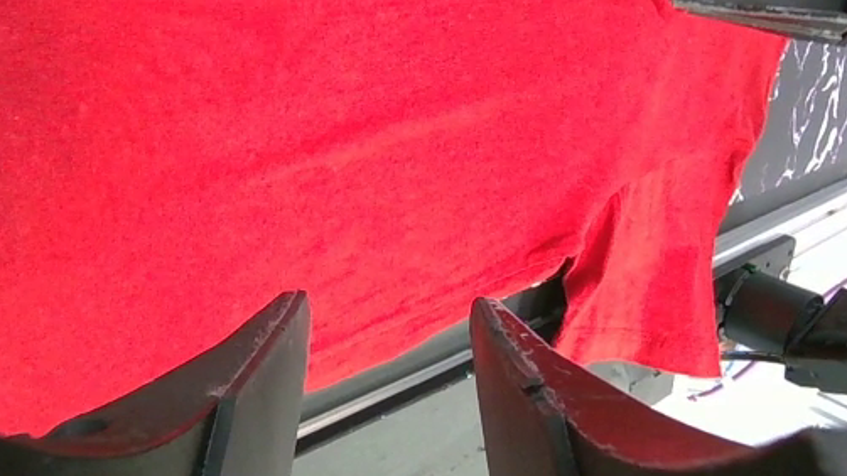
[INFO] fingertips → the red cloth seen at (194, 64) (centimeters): 13.4
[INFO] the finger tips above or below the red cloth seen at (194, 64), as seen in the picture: below
